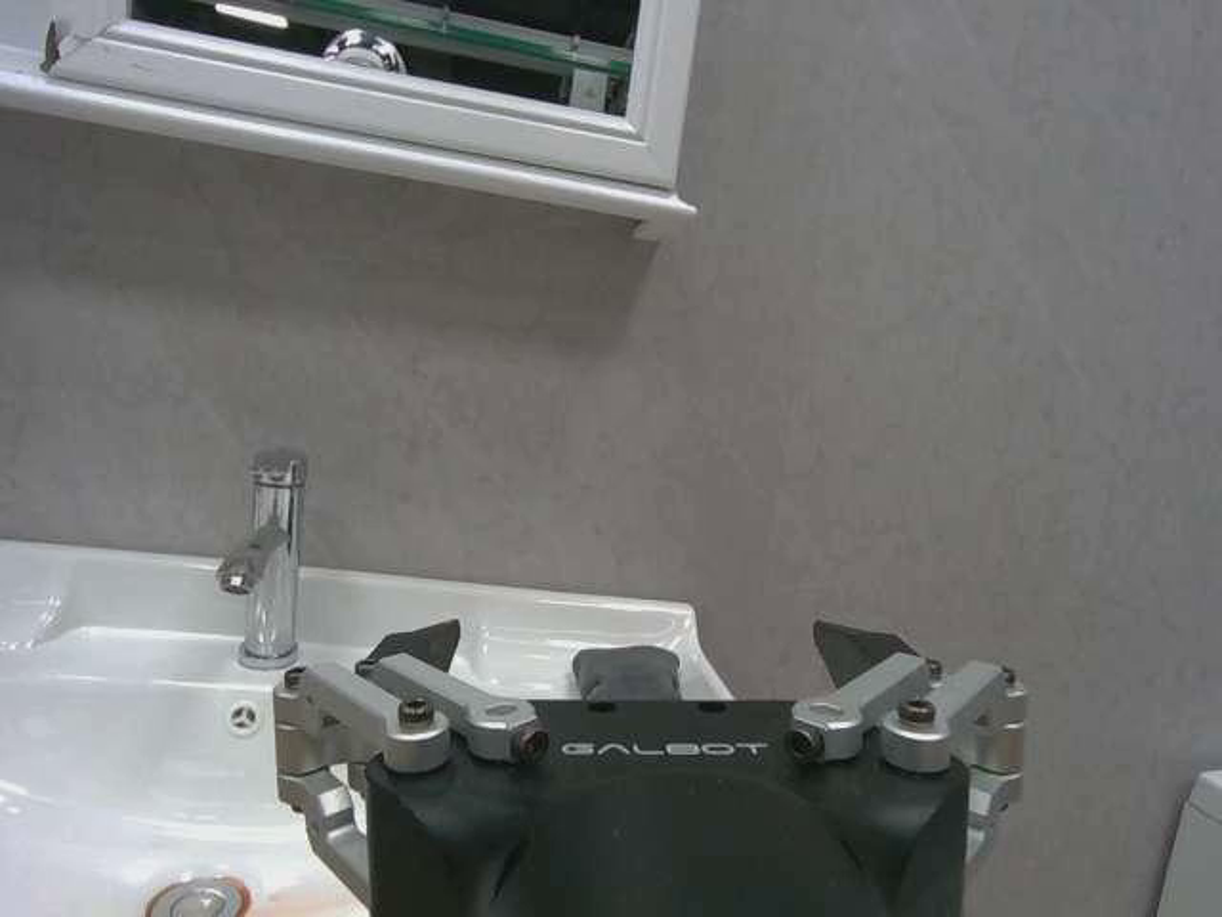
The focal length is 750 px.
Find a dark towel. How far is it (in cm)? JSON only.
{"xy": [629, 669], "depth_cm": 64.5}
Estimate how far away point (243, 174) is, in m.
0.68
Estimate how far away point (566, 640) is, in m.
0.74
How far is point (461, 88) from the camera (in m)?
0.60
